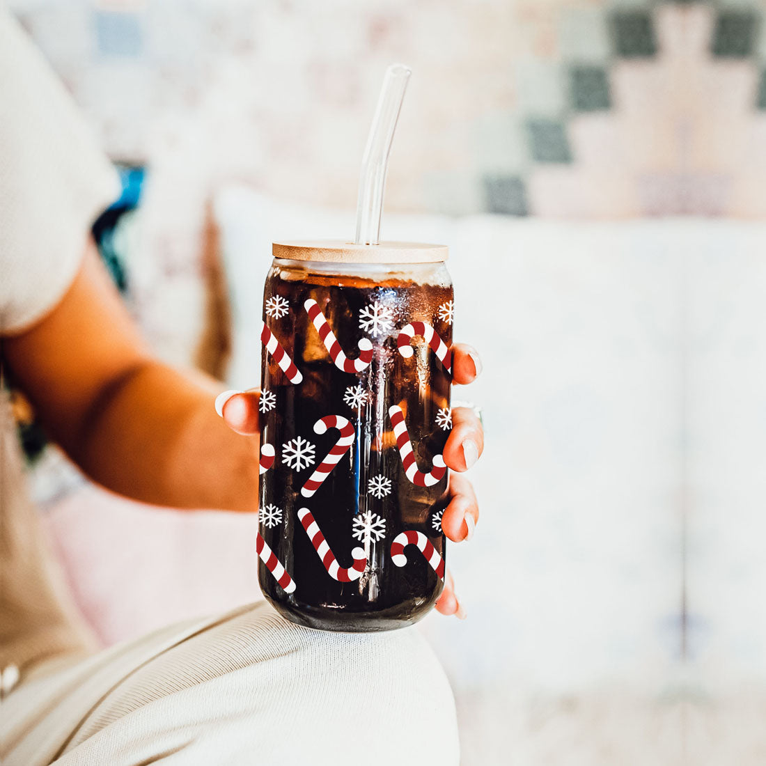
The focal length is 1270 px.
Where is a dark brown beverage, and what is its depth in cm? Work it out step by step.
Location: (354, 442)
Opposite edges: (351, 629), (360, 264)
Size in pixels = sqrt((360 - 351)^2 + (629 - 264)^2) = 365 px
Physical size ≈ 14.0 cm
Distance = focal length * physical size / size in pixels = 1270 * 14.0 / 365 = 48.7 cm
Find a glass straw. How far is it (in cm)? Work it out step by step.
Location: (378, 154)
Opposite edges: (361, 243), (397, 63)
Size in pixels = sqrt((397 - 361)^2 + (243 - 63)^2) = 184 px
Physical size ≈ 7.1 cm
Distance = focal length * physical size / size in pixels = 1270 * 7.1 / 184 = 49.0 cm
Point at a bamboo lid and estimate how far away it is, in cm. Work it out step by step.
Location: (360, 252)
Opposite edges: (271, 251), (447, 253)
Size in pixels = sqrt((447 - 271)^2 + (253 - 251)^2) = 176 px
Physical size ≈ 6.6 cm
Distance = focal length * physical size / size in pixels = 1270 * 6.6 / 176 = 47.6 cm
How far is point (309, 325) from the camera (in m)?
0.479
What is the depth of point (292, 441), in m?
0.489
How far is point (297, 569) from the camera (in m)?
0.495
